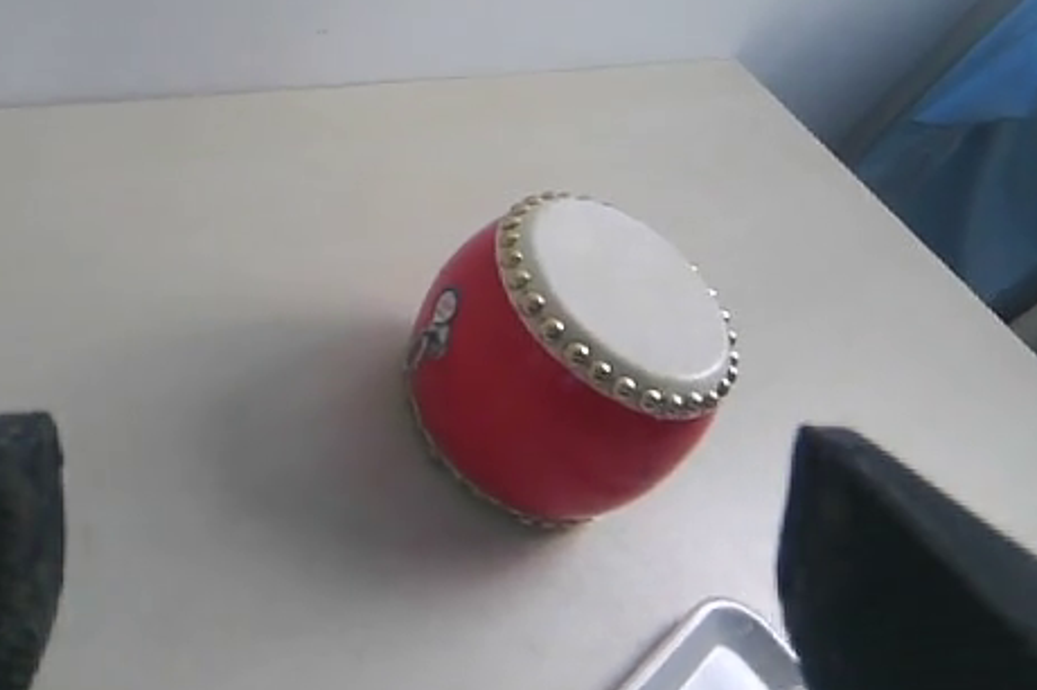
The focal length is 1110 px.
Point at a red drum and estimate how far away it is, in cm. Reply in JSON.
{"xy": [573, 359], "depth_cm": 43.7}
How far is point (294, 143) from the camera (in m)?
0.615
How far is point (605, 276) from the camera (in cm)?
47.3
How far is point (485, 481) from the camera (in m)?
0.476
